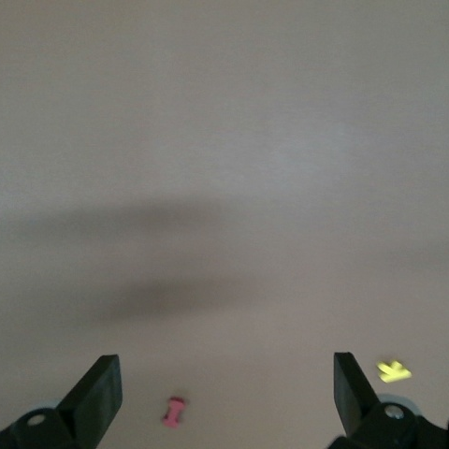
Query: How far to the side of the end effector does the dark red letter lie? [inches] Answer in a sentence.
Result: It's 2.8 inches left.
